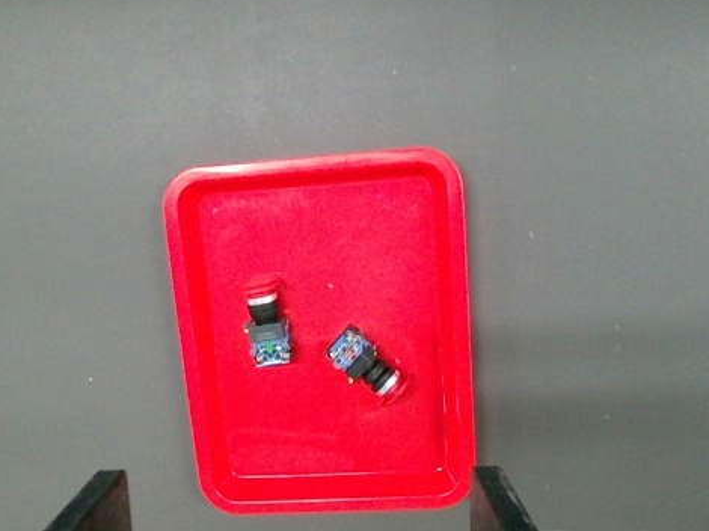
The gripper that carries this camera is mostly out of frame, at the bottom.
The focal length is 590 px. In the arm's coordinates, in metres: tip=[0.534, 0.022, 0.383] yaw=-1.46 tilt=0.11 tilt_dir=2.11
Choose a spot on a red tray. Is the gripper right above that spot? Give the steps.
Red tray: at (359, 233)
Where the gripper would land: (368, 297)
Offset right in the picture: about -0.008 m
Offset up in the picture: about 0.059 m
Picture right, in the arm's axes = (cos(yaw), sin(yaw)) = (cos(-1.46), sin(-1.46)) = (0.111, -0.994)
Picture up, in the arm's axes = (-sin(yaw), cos(yaw)) = (0.994, 0.111)
Move = offset right * picture right + offset up * picture up = -0.008 * (0.111, -0.994) + 0.059 * (0.994, 0.111) = (0.058, 0.015) m
Goal = tip + move = (0.534, 0.022) + (0.058, 0.015) = (0.592, 0.037) m
Length of the move = sqrt(0.058^2 + 0.015^2) = 0.060 m
Lined up (within 0.02 m)? 0.060 >= 0.02, so no
